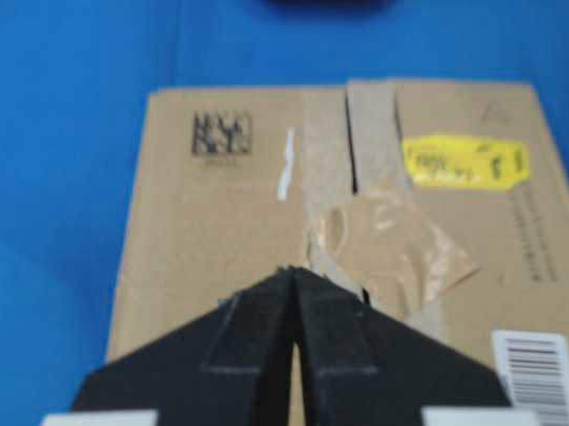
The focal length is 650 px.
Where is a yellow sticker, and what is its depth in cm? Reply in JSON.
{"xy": [440, 161], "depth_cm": 33.6}
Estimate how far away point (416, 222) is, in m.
0.311
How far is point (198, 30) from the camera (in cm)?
59.8
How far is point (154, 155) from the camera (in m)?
0.340
